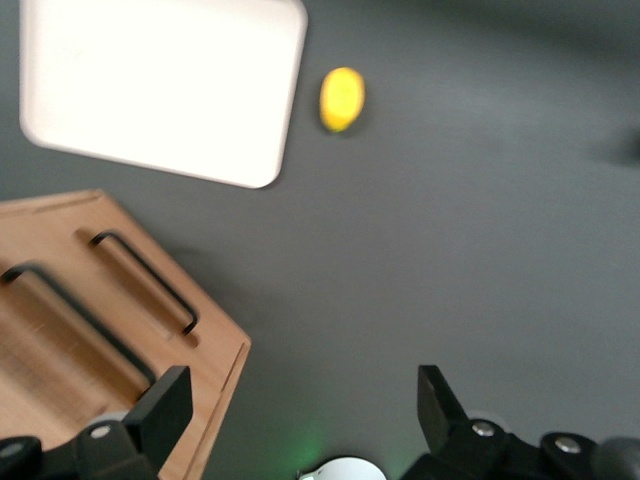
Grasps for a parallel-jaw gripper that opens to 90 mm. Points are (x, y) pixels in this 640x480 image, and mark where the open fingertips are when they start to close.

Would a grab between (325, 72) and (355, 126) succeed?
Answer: Yes

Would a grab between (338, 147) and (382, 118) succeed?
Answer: No

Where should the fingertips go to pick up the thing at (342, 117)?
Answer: [[315, 101], [367, 101]]

